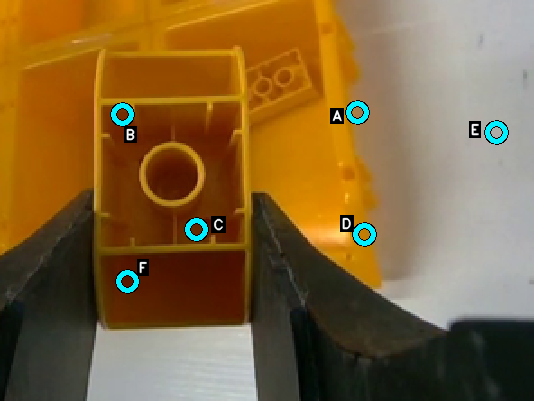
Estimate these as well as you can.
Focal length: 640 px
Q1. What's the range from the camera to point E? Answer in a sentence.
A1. I'd estimate 40.2 cm.

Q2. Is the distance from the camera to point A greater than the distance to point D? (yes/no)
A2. Yes.

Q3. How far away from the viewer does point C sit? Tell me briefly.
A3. About 13.8 cm from the camera.

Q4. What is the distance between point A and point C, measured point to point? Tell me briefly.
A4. About 31.2 cm, straight-line.

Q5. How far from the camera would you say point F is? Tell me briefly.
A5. About 13.4 cm from the camera.

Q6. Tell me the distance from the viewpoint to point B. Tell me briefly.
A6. Close to 13.1 cm.

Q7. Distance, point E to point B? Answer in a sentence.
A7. That's roughly 32.0 cm.

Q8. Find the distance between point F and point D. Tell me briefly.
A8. Around 23.7 cm.

